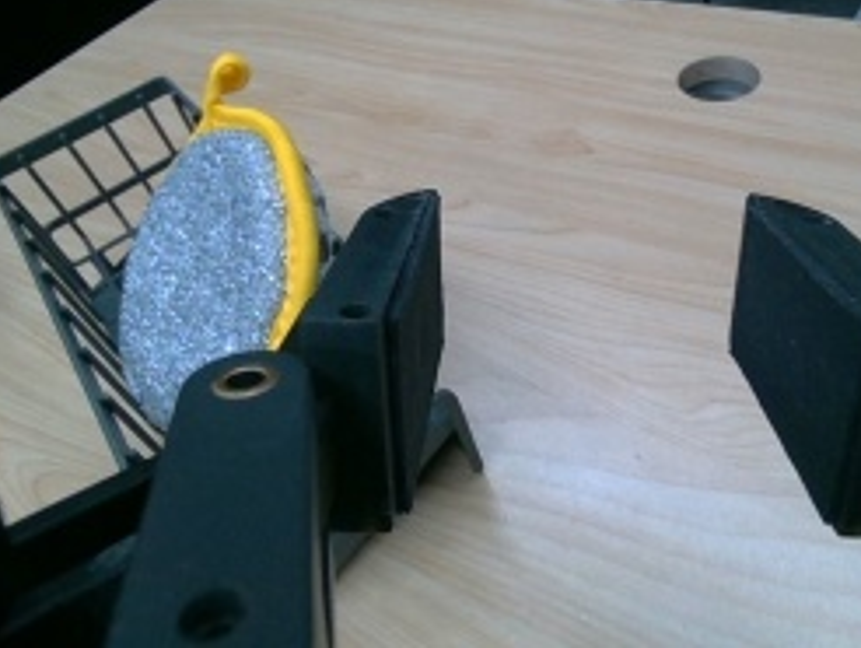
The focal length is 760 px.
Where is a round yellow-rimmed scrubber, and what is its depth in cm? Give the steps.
Location: (236, 239)
Edge pixels: (153, 419), (286, 129)
Size in the image = √((286 - 153)² + (419 - 129)²) = 319 px
Actual size ≈ 10.9 cm
Distance from the camera = focal length · actual size / size in the image = 760 · 10.9 / 319 = 26.0 cm
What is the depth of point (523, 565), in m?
0.271
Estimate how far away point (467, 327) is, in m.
0.356
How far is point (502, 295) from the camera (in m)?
0.367
